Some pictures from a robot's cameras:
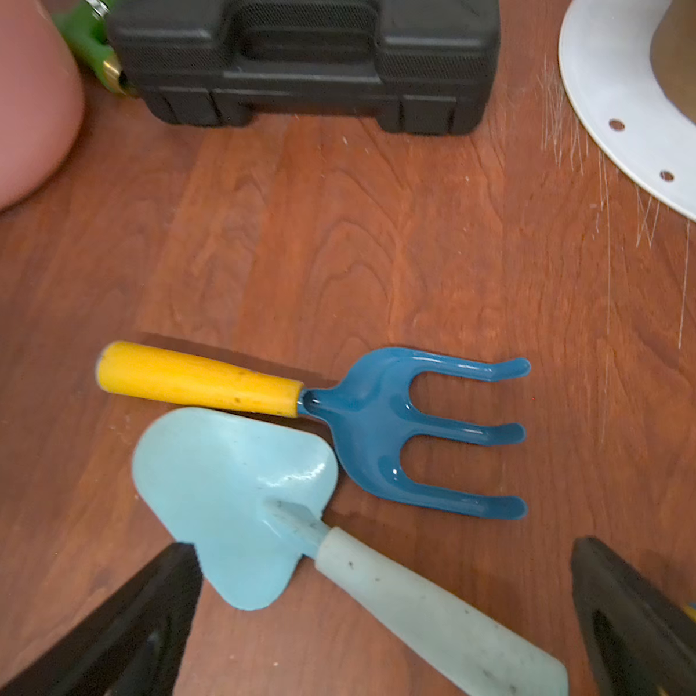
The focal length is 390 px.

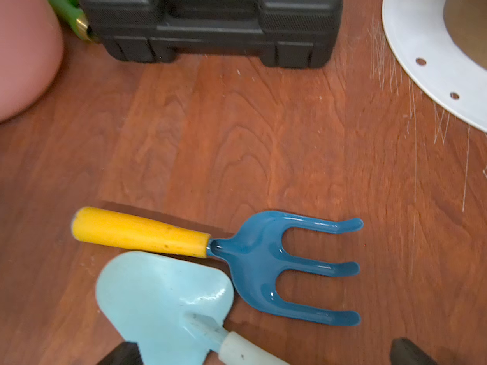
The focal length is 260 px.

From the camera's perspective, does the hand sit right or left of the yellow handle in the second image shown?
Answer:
Right
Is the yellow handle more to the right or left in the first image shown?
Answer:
Left
